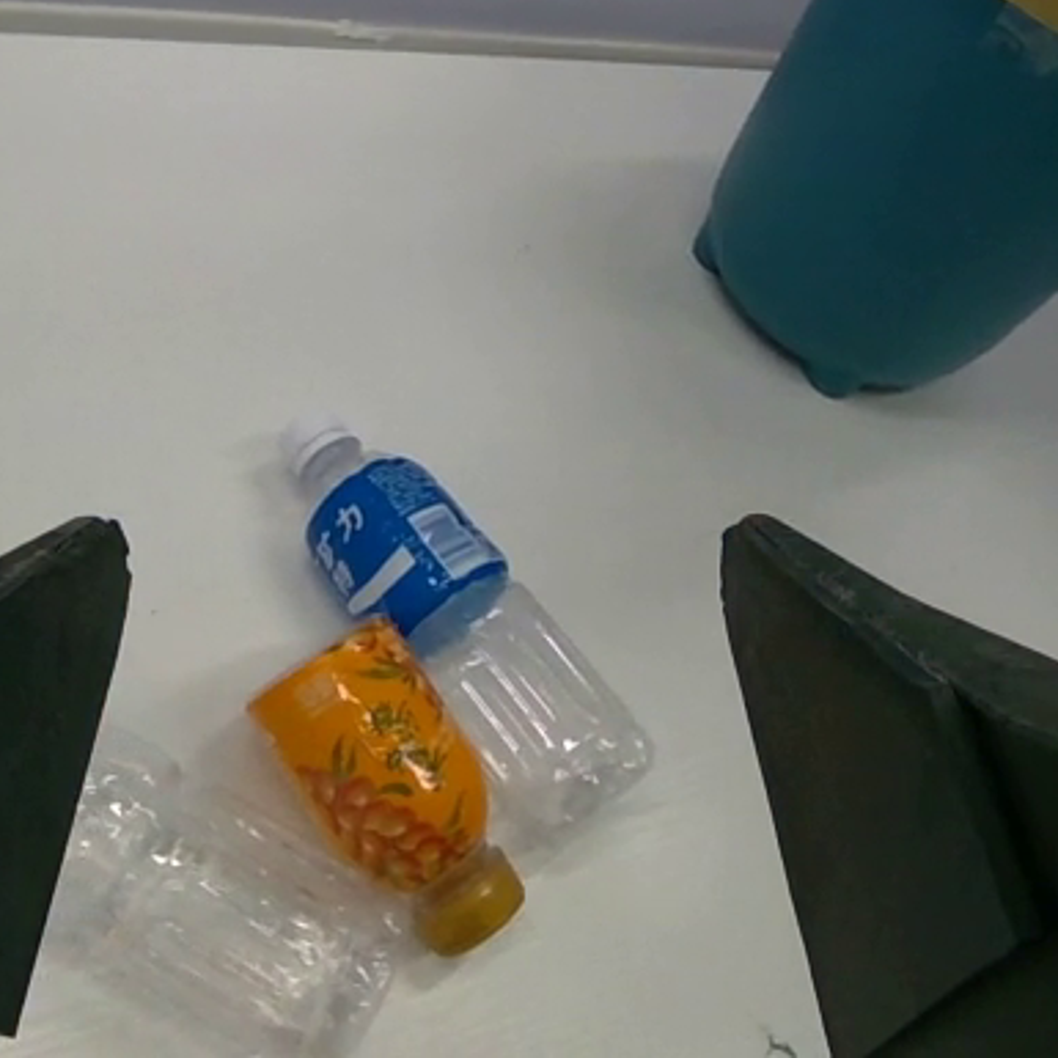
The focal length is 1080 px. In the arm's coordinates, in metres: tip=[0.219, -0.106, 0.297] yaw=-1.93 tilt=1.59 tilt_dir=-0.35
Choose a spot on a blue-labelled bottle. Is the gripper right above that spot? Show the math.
Blue-labelled bottle: at (394, 548)
Spot straight below the gripper: (195, 993)
Offset right in the picture ≈ 0.050 m
Offset up in the picture ≈ 0.154 m
Picture right, in the arm's axes = (cos(yaw), sin(yaw)) = (cos(-1.93), sin(-1.93)) = (-0.352, -0.936)
Picture up, in the arm's axes = (-sin(yaw), cos(yaw)) = (0.936, -0.352)
Move = offset right × picture right + offset up × picture up = 0.050 × (-0.352, -0.936) + 0.154 × (0.936, -0.352) = (0.127, -0.101) m
New position = tip + move = (0.219, -0.106) + (0.127, -0.101) = (0.346, -0.207) m
Distance to move = √(0.127² + (-0.101)²) = 0.162 m
Lined up (within 0.02 m)? 0.162 ≥ 0.02, so no
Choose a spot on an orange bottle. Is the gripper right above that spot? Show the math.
Orange bottle: at (388, 776)
Spot straight below the gripper: (195, 993)
Offset right in the picture ≈ 0.051 m
Offset up in the picture ≈ 0.060 m
Picture right, in the arm's axes = (cos(yaw), sin(yaw)) = (cos(-1.93), sin(-1.93)) = (-0.352, -0.936)
Picture up, in the arm's axes = (-sin(yaw), cos(yaw)) = (0.936, -0.352)
Move = offset right × picture right + offset up × picture up = 0.051 × (-0.352, -0.936) + 0.060 × (0.936, -0.352) = (0.038, -0.069) m
New position = tip + move = (0.219, -0.106) + (0.038, -0.069) = (0.257, -0.175) m
Distance to move = √(0.038² + (-0.069)²) = 0.079 m
Lined up (within 0.02 m)? 0.079 ≥ 0.02, so no
